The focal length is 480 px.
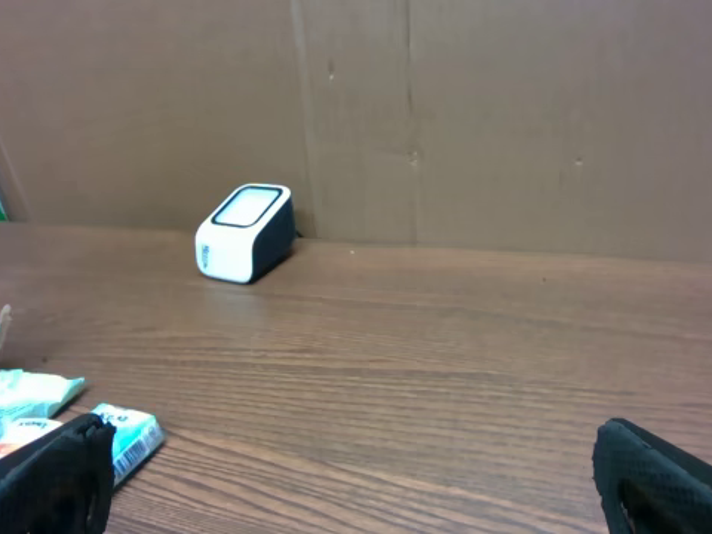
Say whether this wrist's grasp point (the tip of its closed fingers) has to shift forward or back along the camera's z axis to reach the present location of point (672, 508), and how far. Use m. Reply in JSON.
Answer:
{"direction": "back", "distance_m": 0.023}

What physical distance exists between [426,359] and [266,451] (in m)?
0.155

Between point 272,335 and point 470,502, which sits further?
point 272,335

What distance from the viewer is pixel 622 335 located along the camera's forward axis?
1.398ft

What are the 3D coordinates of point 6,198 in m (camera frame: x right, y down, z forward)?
(-0.721, -0.143, 0.998)

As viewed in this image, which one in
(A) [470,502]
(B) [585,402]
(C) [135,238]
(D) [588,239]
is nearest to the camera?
(A) [470,502]

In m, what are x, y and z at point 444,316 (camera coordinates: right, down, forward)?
(0.088, 0.050, 0.480)

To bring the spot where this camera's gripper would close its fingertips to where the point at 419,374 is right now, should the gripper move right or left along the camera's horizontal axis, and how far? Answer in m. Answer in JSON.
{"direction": "right", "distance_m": 0.051}

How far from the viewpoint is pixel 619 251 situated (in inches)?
22.41

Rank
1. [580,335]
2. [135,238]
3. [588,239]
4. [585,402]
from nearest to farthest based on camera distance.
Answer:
[585,402], [580,335], [588,239], [135,238]

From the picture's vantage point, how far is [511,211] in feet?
1.945

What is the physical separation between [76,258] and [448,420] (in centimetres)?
60.8

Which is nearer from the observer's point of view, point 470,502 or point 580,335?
point 470,502

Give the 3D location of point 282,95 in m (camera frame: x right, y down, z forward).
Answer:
(-0.096, -0.226, 0.635)

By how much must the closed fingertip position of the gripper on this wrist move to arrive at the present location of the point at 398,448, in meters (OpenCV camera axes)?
(0.028, 0.091, 0.238)

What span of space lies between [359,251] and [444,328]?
0.214 m

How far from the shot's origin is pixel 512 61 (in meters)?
0.524

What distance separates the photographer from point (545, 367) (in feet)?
1.302

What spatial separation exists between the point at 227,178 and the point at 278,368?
392 mm

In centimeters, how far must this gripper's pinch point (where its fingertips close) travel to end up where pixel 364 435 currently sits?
26.5

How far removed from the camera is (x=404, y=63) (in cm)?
56.2

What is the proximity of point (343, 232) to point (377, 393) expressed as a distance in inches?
13.30

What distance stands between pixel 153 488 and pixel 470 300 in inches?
13.20

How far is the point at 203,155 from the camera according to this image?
72.6 centimetres

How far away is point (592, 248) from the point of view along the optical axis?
0.579m

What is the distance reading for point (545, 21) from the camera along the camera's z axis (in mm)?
497

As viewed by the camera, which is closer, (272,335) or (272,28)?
(272,335)
